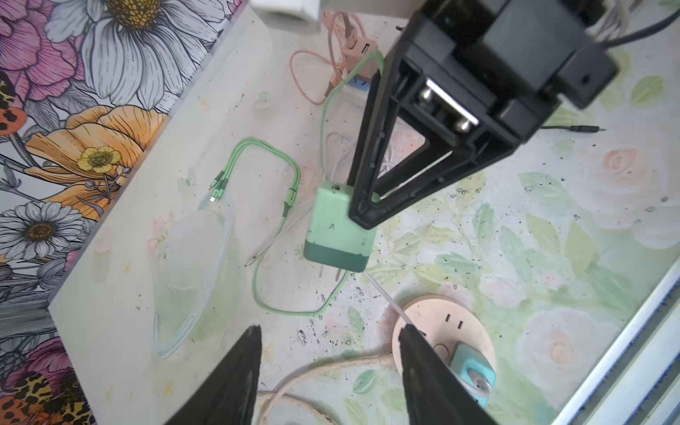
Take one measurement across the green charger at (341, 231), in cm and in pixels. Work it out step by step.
True size ≈ 4.7 cm
Opposite edges: (333, 266), (352, 187)
Apparent size = sqrt((352 - 333)^2 + (266 - 187)^2) = 81 px
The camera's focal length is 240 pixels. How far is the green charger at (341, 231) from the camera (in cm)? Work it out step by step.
Distance = focal length * true size / apparent size = 240 * 4.7 / 81 = 13.9 cm
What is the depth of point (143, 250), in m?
0.448
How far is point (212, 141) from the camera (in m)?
0.442
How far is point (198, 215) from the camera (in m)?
0.421
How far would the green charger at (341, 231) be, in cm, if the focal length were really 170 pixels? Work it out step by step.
Distance = focal length * true size / apparent size = 170 * 4.7 / 81 = 9.9 cm
